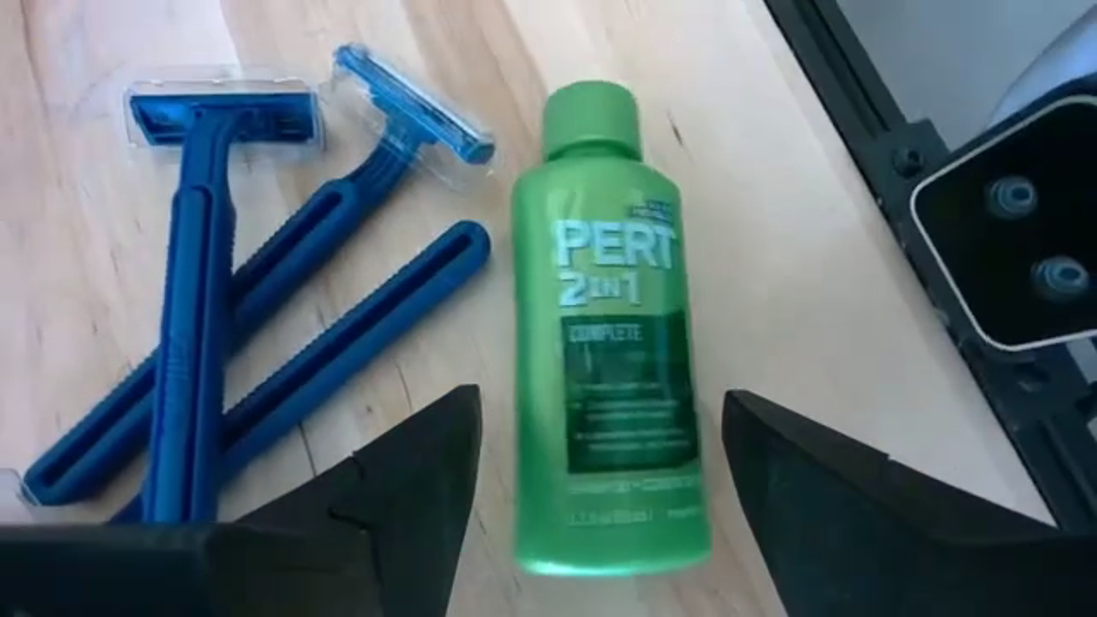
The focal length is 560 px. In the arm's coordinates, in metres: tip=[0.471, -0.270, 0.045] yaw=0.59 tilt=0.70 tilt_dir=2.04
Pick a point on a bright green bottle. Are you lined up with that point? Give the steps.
Bright green bottle: at (612, 326)
Going straight down, the gripper lands at: (604, 410)
Error right in the image ≈ -0.001 m
Error up in the image ≈ 0.013 m
Image right, in the arm's axes = (cos(yaw), sin(yaw)) = (cos(0.59), sin(0.59)) = (0.831, 0.556)
Image up, in the arm's axes = (-sin(yaw), cos(yaw)) = (-0.556, 0.831)
Move = error right × image right + error up × image up = -0.001 × (0.831, 0.556) + 0.013 × (-0.556, 0.831) = (-0.008, 0.010) m
Goal = tip + move = (0.471, -0.270) + (-0.008, 0.010) = (0.463, -0.260) m
Distance to move = √((-0.008)² + 0.010²) = 0.013 m
Lined up (within 0.02 m)? 0.013 < 0.02, so yes
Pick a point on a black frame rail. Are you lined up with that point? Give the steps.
Black frame rail: at (892, 155)
Going straight down, the gripper lands at: (604, 410)
Error right in the image ≈ 0.078 m
Error up in the image ≈ 0.068 m
Image right, in the arm's axes = (cos(yaw), sin(yaw)) = (cos(0.59), sin(0.59)) = (0.831, 0.556)
Image up, in the arm's axes = (-sin(yaw), cos(yaw)) = (-0.556, 0.831)
Move = error right × image right + error up × image up = 0.078 × (0.831, 0.556) + 0.068 × (-0.556, 0.831) = (0.027, 0.100) m
Goal = tip + move = (0.471, -0.270) + (0.027, 0.100) = (0.498, -0.170) m
Distance to move = √(0.027² + 0.100²) = 0.104 m
Lined up (within 0.02 m)? 0.104 ≥ 0.02, so no
